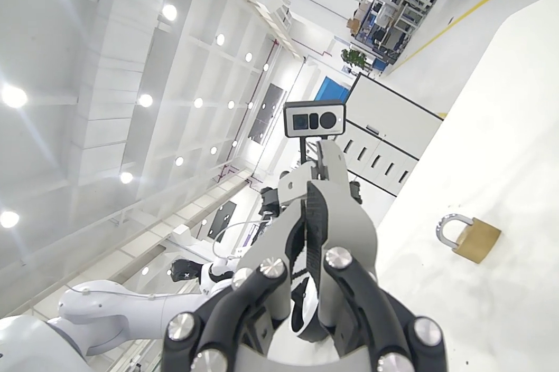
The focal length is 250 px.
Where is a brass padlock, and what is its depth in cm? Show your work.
Pixel: (476, 240)
Edges: (456, 253), (474, 217)
Apparent span = √((474 − 456)² + (253 − 217)²) = 40 px
Actual span ≈ 4.4 cm
Depth = focal length × actual span ÷ apparent span = 250 × 4.4 ÷ 40 = 27.5 cm
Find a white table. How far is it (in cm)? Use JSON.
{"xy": [558, 142], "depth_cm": 23.4}
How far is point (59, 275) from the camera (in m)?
3.599
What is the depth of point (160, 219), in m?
5.289
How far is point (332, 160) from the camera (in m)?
0.175
